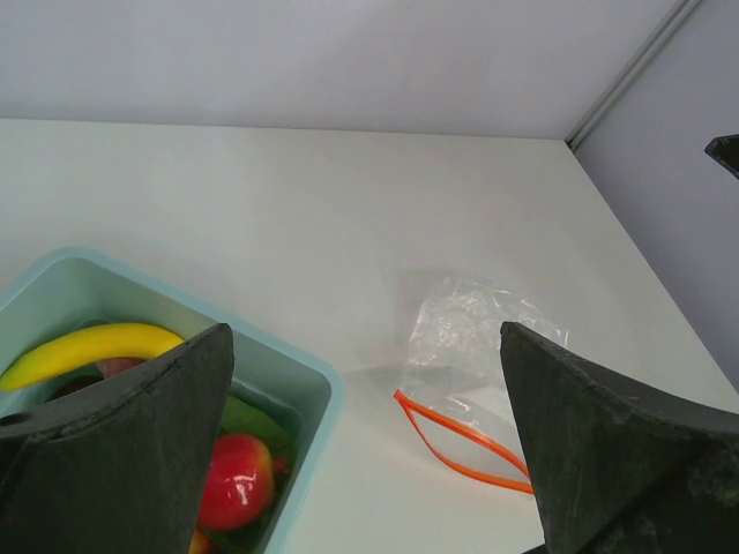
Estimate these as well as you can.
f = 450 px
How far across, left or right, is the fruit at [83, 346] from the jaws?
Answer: left by 10.2 inches
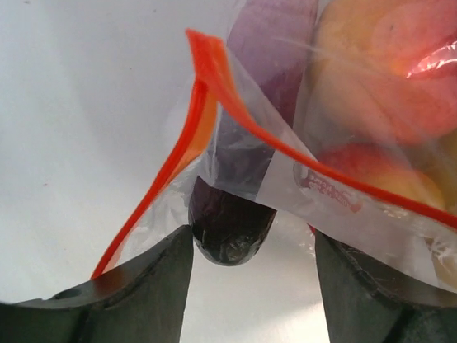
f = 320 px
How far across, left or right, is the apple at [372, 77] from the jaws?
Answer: right by 2.5 inches
